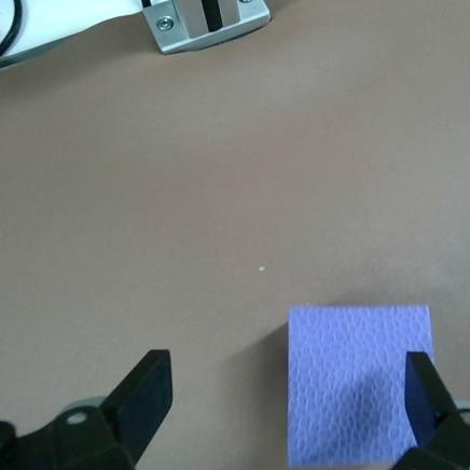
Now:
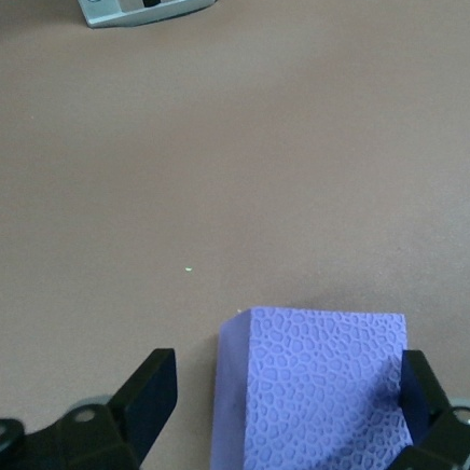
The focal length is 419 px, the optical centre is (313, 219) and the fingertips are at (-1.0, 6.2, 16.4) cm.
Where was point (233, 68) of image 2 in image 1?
[289, 83]
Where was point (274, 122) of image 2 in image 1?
[327, 133]
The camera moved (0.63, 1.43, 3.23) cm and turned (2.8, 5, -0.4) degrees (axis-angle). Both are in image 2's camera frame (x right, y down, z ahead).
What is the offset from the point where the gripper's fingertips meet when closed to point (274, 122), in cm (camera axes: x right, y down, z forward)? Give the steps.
Same point in image 1: (327, 133)
Lens distortion: small
Without the rotation = (327, 133) rotated by (-2.8, -5, 0.4) degrees = (291, 154)
Shift in y = 154 - 122 = 32 px
Pixels from centre = 154 - 219 = -65 px
Depth = (focal length * move down - pixels from centre * move ahead) / shift = (419 * 1.43 - (-65) * 3.23) / 32 = (599.17 - (-209.95)) / 32 = 809.12 / 32 = 25.3 cm
Right of the camera = (x - centre x) * depth / focal length = (274 - 313) * 25.3 / 419 = -2.4 cm
Down from the camera = (y - centre y) * depth / focal length = (122 - 219) * 25.3 / 419 = -5.9 cm
From the fingertips = (right, down, depth) - fingertips = (-2.4, -5.9, 25.3) - (-1.0, 6.2, 16.4) = (-1.4, -12.1, 8.9) cm
Between the fingers? no
